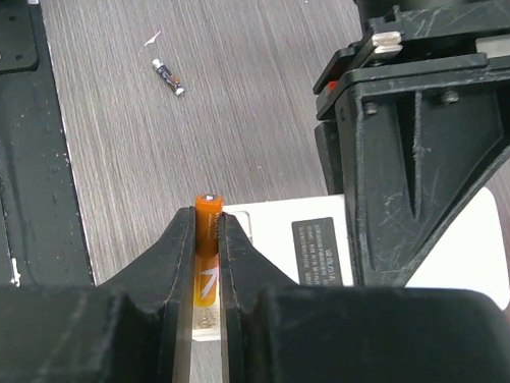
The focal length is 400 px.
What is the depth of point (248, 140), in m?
0.401
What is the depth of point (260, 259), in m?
0.097
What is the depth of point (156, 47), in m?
0.402
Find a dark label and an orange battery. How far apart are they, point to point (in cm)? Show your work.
Dark label: pixel (316, 244), depth ~ 15.9 cm
Orange battery: pixel (207, 204), depth ~ 14.2 cm
Offset in the image plane ~ 4.7 cm
Depth offset = 15.9 - 14.2 = 1.7 cm
Total distance = sqrt(offset in the image plane**2 + depth offset**2) = sqrt(4.7**2 + 1.7**2) = 5.0 cm
